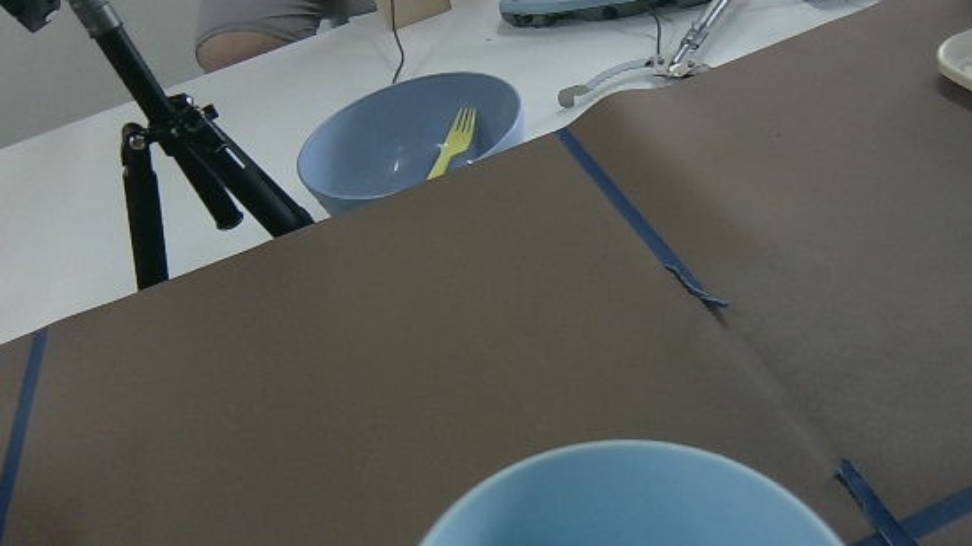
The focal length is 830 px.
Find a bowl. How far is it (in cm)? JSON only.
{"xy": [374, 152], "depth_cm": 75.1}
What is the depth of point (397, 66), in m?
1.033
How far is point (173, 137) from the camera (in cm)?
59.2
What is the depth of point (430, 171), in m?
0.736
